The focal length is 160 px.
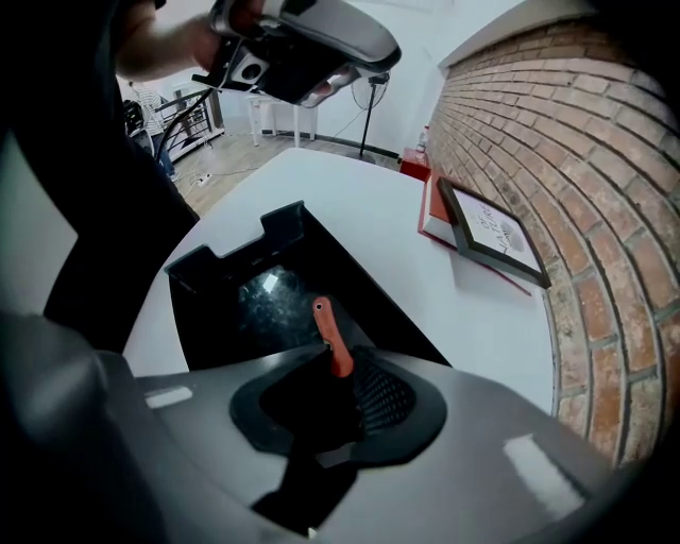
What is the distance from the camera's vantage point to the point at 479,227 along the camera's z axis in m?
0.169

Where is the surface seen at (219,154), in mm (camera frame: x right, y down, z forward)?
(-1662, -1531, 1542)

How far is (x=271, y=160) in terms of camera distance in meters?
0.263

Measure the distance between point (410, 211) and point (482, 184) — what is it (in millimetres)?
553

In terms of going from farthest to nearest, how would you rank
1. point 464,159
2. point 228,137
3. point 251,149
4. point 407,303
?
point 228,137, point 251,149, point 464,159, point 407,303

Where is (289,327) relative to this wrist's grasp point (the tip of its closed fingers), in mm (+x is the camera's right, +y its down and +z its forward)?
(-41, -1, 26)

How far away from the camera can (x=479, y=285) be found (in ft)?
0.591

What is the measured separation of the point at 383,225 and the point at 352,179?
11.7cm

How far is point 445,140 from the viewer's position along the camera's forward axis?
2.932 ft

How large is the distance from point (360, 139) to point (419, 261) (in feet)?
8.094

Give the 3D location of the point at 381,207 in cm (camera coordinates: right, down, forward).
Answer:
(5.8, -9.2, 22.8)

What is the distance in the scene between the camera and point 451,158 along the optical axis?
0.782 m

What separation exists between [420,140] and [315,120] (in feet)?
5.869

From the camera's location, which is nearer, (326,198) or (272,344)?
(272,344)

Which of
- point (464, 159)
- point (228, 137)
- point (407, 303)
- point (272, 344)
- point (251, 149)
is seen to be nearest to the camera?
point (272, 344)

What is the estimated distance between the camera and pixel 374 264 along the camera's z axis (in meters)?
0.177

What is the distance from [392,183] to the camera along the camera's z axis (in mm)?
271

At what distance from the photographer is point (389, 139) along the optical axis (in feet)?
5.777

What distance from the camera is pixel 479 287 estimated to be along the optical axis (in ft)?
0.587

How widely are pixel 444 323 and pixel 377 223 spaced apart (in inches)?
5.83

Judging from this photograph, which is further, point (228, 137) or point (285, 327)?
point (228, 137)

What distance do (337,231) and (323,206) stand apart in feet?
0.160

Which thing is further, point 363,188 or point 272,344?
point 363,188

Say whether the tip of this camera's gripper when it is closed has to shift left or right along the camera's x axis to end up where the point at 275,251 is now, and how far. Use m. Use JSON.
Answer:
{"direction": "left", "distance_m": 0.066}

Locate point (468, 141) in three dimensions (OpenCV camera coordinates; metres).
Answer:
(0.669, -0.682, 0.587)

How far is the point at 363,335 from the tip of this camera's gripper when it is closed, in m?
0.038
